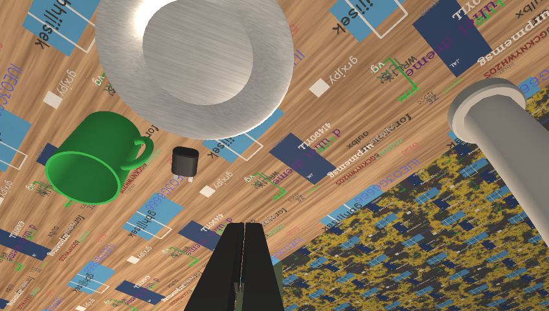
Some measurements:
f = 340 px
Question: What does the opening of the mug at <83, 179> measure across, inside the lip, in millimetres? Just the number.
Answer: 79

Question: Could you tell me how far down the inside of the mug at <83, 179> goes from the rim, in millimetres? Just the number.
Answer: 86

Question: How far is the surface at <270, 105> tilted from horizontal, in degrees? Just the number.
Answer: 9

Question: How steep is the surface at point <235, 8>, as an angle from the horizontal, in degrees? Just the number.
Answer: 19

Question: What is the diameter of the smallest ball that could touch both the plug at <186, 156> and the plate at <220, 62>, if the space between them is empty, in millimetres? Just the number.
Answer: 27

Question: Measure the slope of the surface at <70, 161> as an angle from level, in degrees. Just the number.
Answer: 89

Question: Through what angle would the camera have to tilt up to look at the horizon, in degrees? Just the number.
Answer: 52

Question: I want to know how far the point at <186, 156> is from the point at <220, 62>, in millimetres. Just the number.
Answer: 144

